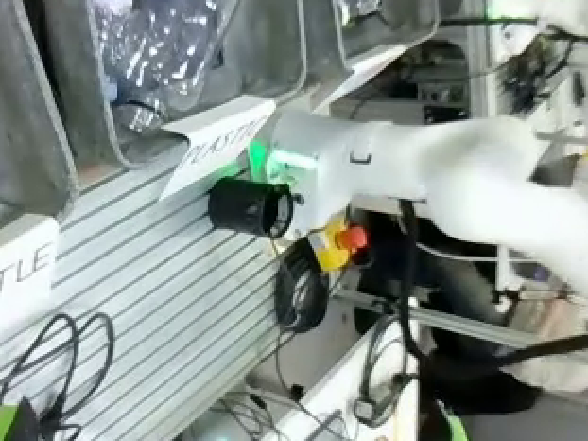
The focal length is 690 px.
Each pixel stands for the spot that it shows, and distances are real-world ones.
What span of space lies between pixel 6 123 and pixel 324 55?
410 mm

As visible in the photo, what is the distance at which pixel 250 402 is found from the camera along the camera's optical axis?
1169 millimetres

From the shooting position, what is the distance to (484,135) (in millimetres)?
936

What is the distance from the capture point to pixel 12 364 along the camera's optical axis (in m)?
0.74

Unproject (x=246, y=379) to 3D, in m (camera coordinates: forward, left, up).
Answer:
(1.154, 0.077, -0.272)

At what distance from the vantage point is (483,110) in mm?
1954

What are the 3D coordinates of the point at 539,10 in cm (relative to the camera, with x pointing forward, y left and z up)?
(185.7, -72.9, 60.6)

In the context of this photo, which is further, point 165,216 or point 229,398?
point 229,398

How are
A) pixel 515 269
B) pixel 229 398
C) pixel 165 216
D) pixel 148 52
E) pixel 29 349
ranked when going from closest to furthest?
pixel 148 52
pixel 29 349
pixel 165 216
pixel 229 398
pixel 515 269

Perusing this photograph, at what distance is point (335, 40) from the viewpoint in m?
0.78

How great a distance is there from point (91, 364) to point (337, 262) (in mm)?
495

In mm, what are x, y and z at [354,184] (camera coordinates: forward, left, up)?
(1047, -94, 55)

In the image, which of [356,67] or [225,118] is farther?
[356,67]

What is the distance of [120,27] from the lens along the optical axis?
593 mm

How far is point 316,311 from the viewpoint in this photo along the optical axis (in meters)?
1.25

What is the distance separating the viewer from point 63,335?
0.80 meters

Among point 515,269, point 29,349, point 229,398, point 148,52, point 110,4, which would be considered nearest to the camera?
point 110,4

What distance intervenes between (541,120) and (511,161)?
1440 millimetres

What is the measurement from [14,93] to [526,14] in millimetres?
1679

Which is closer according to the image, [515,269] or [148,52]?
[148,52]

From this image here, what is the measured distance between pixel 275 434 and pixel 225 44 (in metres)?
0.63

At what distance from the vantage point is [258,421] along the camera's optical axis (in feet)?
3.83

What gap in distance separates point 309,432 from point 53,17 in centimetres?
85.2
